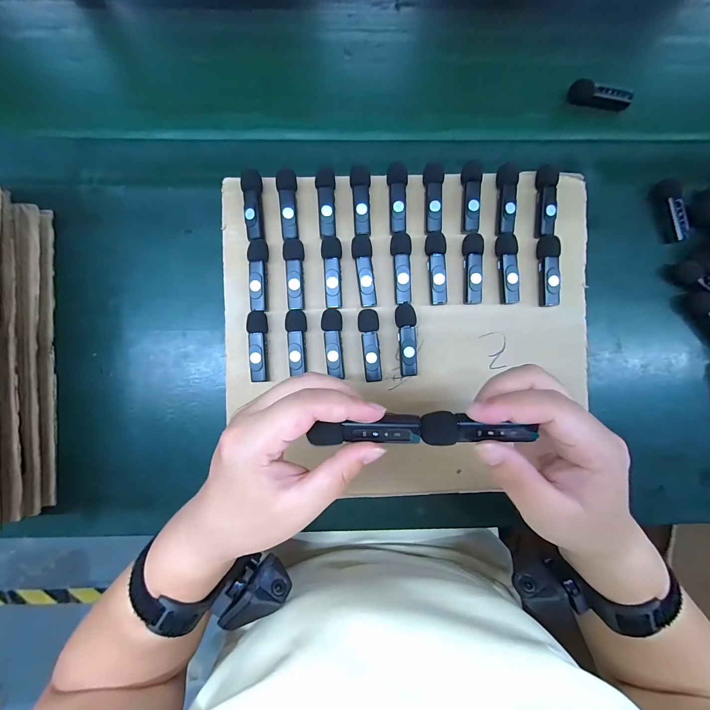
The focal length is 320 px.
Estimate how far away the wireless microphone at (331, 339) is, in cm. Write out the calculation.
Edges: (331, 308), (333, 377)
Real size across the line of sight ≈ 6.4 cm
Size in pixels = √((333 − 331)² + (377 − 308)²) = 69 px
Depth = focal length × real size / size in pixels = 320 × 6.4 / 69 = 29.7 cm
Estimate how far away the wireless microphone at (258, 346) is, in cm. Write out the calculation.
Edges: (257, 311), (257, 382)
Real size across the line of sight ≈ 6.6 cm
Size in pixels = 382 − 311 = 71 px
Depth = focal length × real size / size in pixels = 320 × 6.6 / 71 = 29.7 cm
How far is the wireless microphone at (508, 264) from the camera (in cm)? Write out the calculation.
Edges: (504, 233), (513, 304)
Real size across the line of sight ≈ 6.8 cm
Size in pixels = √((513 − 504)² + (304 − 233)²) = 72 px
Depth = focal length × real size / size in pixels = 320 × 6.8 / 72 = 30.2 cm
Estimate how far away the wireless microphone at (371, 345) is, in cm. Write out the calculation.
Edges: (367, 309), (371, 382)
Real size across the line of sight ≈ 6.8 cm
Size in pixels = √((371 − 367)² + (382 − 309)²) = 73 px
Depth = focal length × real size / size in pixels = 320 × 6.8 / 73 = 29.8 cm
